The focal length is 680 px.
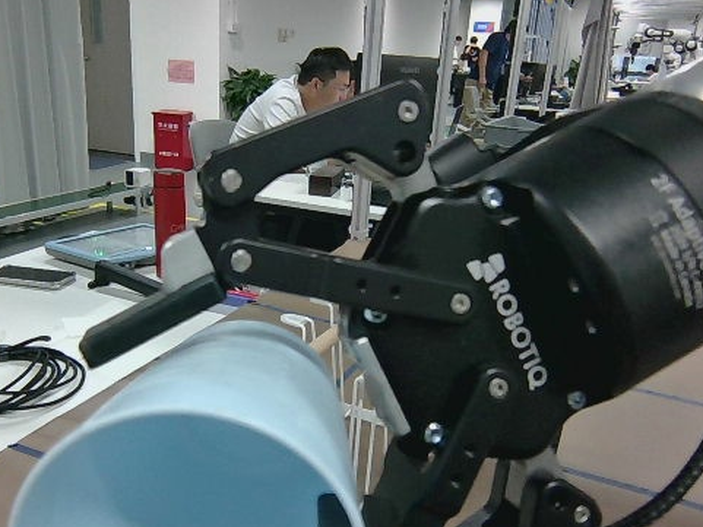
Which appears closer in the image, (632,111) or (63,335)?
(632,111)

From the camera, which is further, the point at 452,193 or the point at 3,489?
the point at 3,489

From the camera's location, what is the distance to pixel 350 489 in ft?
0.467

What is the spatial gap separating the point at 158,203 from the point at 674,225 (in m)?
1.269

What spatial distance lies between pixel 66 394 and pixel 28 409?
0.055 m

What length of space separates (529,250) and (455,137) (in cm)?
7.4

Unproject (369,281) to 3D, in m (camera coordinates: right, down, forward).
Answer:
(0.004, 0.004, 0.172)

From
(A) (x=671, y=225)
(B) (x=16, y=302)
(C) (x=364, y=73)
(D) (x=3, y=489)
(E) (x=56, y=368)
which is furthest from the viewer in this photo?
(C) (x=364, y=73)

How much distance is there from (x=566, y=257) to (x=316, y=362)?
0.073 metres

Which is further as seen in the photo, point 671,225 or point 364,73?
point 364,73

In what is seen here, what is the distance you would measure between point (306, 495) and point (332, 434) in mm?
46

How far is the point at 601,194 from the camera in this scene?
177mm

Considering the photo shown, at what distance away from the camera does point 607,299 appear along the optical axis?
17.1 centimetres

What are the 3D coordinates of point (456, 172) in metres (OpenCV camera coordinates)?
(0.033, -0.028, 0.217)

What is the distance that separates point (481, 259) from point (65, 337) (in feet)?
3.431

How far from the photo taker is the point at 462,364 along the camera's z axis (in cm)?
18.8

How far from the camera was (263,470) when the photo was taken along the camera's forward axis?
197 millimetres

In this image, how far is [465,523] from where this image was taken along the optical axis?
21.0 cm

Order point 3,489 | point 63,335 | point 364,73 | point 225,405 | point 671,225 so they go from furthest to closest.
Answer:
point 364,73 → point 63,335 → point 3,489 → point 671,225 → point 225,405

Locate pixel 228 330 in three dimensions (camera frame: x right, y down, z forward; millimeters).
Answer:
(-36, 20, 196)

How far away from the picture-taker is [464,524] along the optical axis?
0.209m

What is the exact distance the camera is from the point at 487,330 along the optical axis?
0.189m

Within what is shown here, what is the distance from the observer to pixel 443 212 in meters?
0.183
